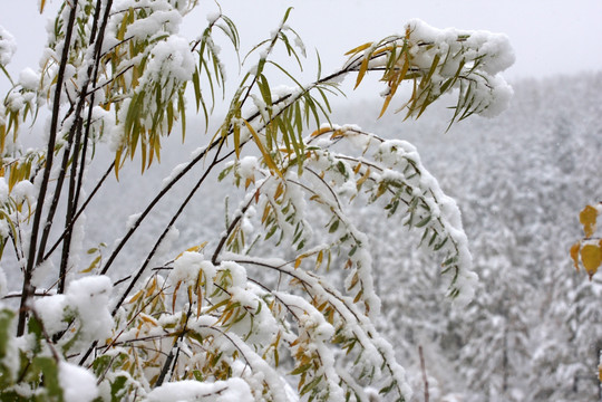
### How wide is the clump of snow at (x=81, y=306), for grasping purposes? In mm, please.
105 mm

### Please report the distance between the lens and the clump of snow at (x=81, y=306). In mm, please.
1019 mm

